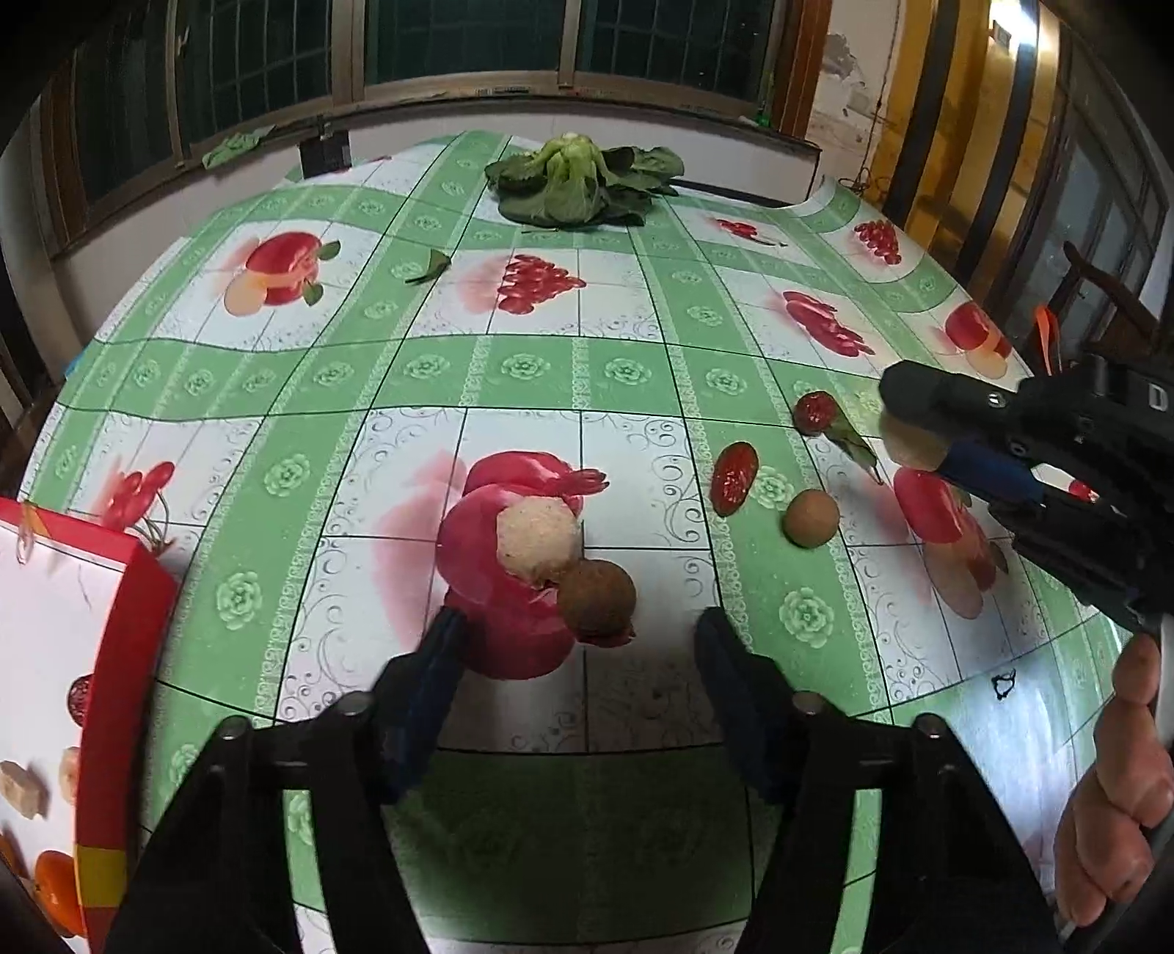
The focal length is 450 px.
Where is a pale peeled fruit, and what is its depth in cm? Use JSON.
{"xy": [540, 544], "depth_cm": 13.0}
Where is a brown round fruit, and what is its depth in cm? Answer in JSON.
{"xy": [813, 514], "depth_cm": 14.7}
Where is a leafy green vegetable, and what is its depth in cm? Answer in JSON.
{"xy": [569, 183], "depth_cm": 33.1}
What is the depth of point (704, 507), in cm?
16.7
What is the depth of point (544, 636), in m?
0.131
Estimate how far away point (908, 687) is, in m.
0.123
